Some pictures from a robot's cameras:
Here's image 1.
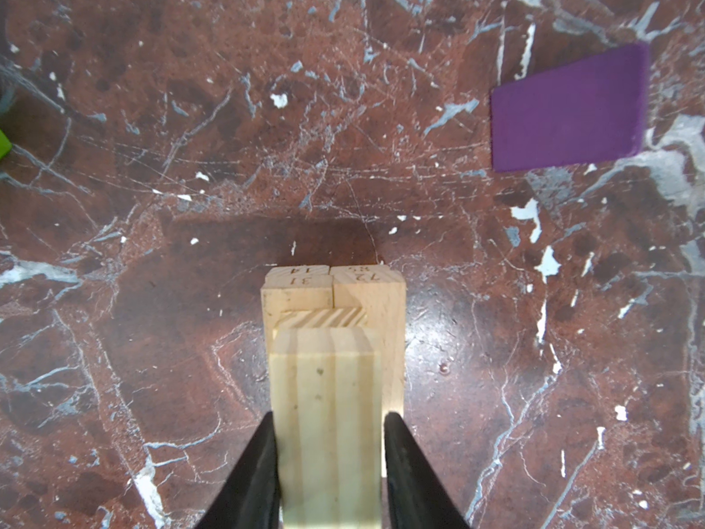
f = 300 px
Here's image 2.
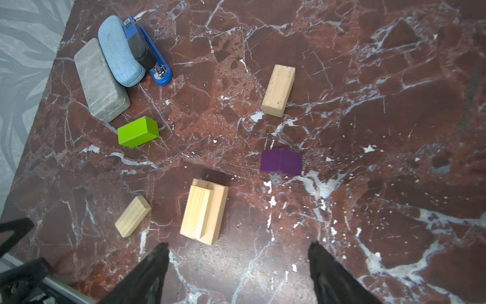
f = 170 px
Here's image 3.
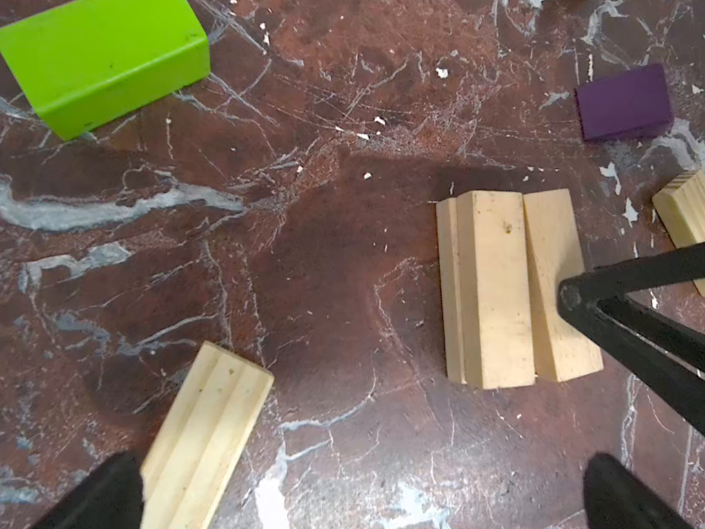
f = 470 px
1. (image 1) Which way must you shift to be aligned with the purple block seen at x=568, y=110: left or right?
right
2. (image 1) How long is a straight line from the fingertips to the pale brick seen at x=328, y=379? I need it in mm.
29
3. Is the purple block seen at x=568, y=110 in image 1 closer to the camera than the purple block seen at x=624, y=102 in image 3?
yes
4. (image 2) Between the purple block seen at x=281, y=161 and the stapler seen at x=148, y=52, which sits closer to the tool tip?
purple block
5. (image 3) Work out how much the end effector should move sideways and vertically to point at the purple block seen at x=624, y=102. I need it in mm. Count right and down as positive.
[+138, -30]
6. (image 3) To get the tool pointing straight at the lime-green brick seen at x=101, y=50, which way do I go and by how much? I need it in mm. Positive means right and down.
[-88, -65]
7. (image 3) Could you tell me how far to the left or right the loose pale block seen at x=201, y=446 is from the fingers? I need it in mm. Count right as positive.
-57
